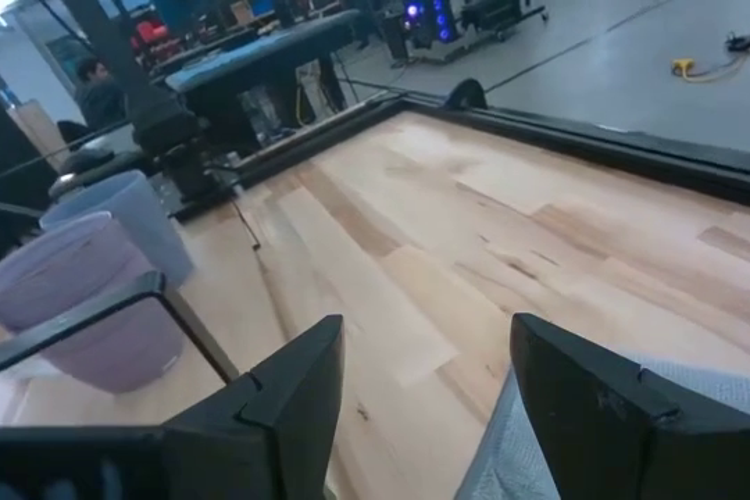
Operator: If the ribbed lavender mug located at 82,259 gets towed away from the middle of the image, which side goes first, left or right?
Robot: Left
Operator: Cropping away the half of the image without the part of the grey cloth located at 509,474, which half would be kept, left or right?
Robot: Right
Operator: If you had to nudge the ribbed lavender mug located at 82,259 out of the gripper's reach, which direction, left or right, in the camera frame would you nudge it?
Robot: Left
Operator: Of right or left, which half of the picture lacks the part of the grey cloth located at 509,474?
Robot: Left
